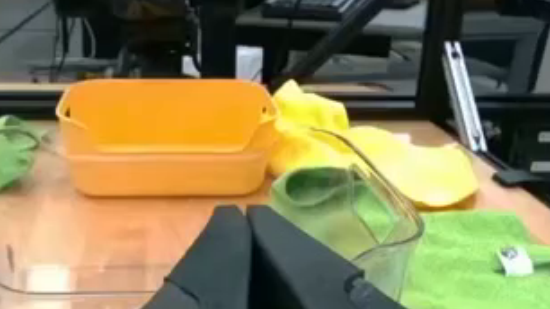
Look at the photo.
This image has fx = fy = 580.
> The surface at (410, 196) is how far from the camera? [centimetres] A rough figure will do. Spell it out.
fifty-five centimetres
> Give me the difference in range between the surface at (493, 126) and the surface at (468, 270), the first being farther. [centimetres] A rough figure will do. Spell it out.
thirty-eight centimetres
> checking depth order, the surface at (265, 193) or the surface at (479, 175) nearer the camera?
the surface at (265, 193)
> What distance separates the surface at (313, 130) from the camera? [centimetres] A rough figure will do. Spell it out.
fifty-nine centimetres
